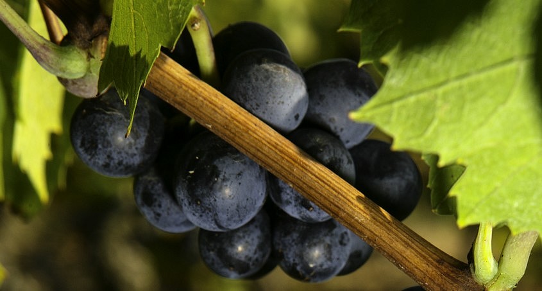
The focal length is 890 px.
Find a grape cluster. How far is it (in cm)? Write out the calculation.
Pixel: (232, 178)
Edge pixels: (70, 130), (419, 189)
Size in pixels = sqrt((419 - 70)^2 + (189 - 130)^2) = 354 px
Actual size ≈ 6.1 cm
Distance from the camera = focal length * actual size / size in pixels = 890 * 6.1 / 354 = 15.3 cm
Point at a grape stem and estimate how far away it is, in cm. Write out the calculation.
Pixel: (203, 45)
Edge pixels: (194, 6), (215, 87)
Size in pixels = sqrt((215 - 194)^2 + (87 - 6)^2) = 84 px
Actual size ≈ 1.4 cm
Distance from the camera = focal length * actual size / size in pixels = 890 * 1.4 / 84 = 14.8 cm
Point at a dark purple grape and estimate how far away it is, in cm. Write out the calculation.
Pixel: (218, 184)
Edge pixels: (187, 143), (246, 221)
Size in pixels = sqrt((246 - 187)^2 + (221 - 143)^2) = 98 px
Actual size ≈ 1.6 cm
Distance from the camera = focal length * actual size / size in pixels = 890 * 1.6 / 98 = 14.5 cm
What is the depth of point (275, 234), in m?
0.159
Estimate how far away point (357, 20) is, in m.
0.135
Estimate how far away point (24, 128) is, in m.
0.193
